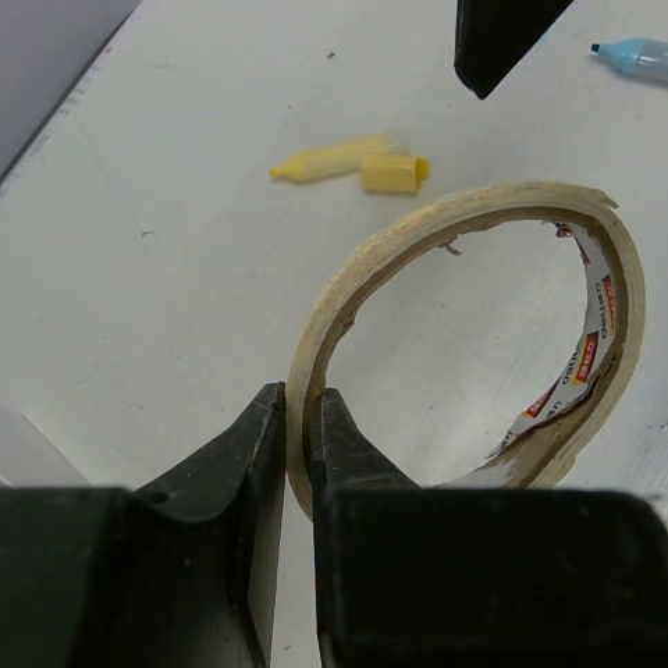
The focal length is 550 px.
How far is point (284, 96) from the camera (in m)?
0.438
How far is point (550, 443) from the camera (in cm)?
13.8
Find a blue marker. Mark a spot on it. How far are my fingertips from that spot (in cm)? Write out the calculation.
Where the fingertips would meet: at (302, 400), depth ≈ 14.9 cm
Blue marker: at (646, 59), depth ≈ 34.5 cm
Forward = object depth − fingertip depth = 34.5 − 14.9 = 19.6 cm
Right of the fingertips ≈ 21.2 cm
Down from the fingertips ≈ -19.5 cm
Straight-line distance = √(forward² + right² + down²) = √(19.6² + 21.2² + (-19.5)²) = 34.8 cm
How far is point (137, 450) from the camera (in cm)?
37.1
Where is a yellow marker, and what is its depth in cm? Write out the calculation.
Location: (337, 159)
Opposite edges: (270, 175), (406, 142)
Apparent size = √((406 − 270)² + (175 − 142)²) = 140 px
Physical size ≈ 10.1 cm
Depth = focal length × physical size / apparent size = 550 × 10.1 / 140 = 39.7 cm
